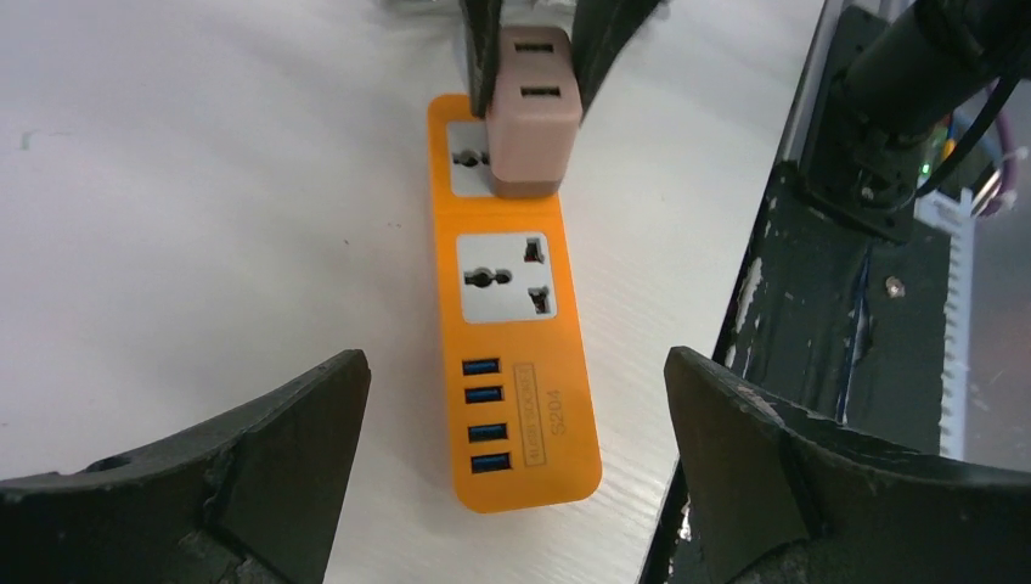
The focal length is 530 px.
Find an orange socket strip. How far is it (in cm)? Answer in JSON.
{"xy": [517, 316], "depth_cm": 18.6}
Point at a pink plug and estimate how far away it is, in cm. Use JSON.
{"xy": [531, 116], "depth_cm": 16.1}
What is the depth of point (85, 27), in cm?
24.5
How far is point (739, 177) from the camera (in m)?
0.300
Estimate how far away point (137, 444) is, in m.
0.184
